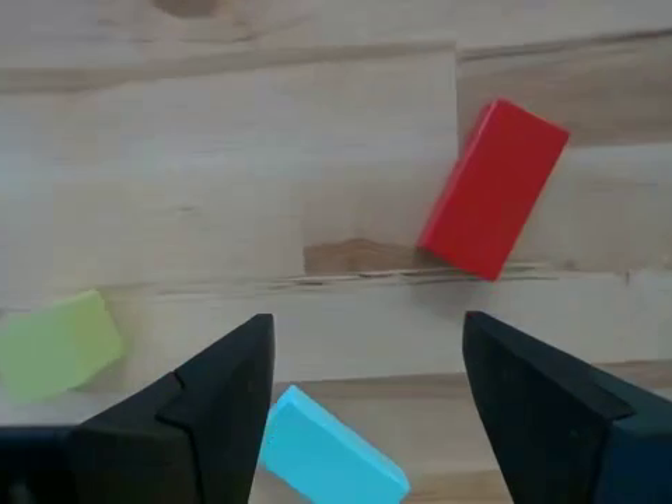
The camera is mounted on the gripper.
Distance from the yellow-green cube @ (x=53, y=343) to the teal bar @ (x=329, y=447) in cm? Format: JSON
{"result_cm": 11}

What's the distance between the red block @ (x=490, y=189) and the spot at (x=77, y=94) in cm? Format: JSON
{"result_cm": 16}

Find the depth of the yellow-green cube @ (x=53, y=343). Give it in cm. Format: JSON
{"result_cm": 16}

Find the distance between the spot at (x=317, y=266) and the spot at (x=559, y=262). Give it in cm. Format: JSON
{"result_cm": 10}

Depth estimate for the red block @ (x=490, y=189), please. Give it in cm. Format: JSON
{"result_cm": 16}

